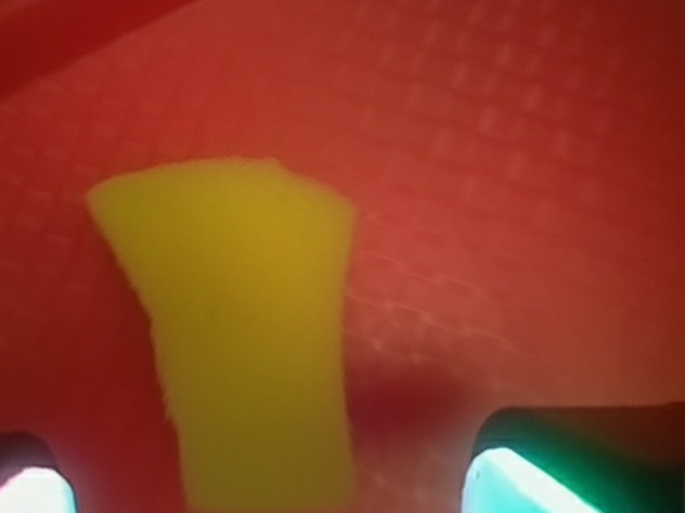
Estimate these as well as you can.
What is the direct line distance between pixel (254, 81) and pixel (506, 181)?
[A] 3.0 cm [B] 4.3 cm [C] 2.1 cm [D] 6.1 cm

[D] 6.1 cm

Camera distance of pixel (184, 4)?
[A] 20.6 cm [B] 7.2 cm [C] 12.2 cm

[C] 12.2 cm

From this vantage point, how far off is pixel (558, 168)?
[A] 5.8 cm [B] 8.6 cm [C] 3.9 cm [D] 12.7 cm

[D] 12.7 cm

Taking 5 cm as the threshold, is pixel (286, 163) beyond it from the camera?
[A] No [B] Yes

[B] Yes

